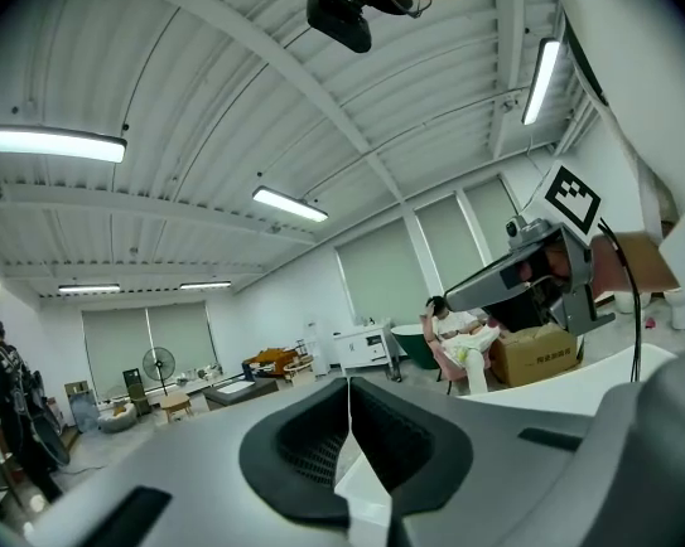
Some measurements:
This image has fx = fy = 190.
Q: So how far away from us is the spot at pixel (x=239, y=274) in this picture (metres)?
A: 4.2 m
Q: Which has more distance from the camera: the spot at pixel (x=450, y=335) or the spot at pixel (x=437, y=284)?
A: The spot at pixel (x=437, y=284)
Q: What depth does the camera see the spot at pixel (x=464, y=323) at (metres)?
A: 1.9 m
